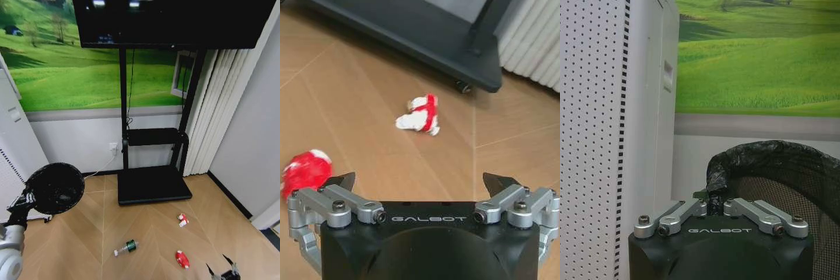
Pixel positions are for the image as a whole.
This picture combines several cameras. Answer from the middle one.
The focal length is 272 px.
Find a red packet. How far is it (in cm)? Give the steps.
Pixel: (306, 172)
Endpoints: (281, 180), (331, 163)
Size in pixels = √((331 − 281)² + (180 − 163)²) = 53 px
Physical size ≈ 6.8 cm
Distance from the camera = focal length × physical size ÷ size in pixels = 272 × 6.8 ÷ 53 = 34.9 cm
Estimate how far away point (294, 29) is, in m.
0.68
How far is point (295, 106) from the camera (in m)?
0.49
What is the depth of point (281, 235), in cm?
32.6
